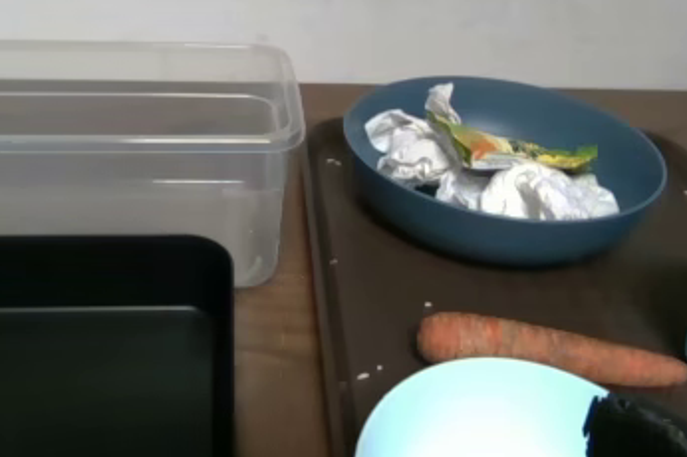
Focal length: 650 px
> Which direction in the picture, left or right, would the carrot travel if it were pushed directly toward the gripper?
left
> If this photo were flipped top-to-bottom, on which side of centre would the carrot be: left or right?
right
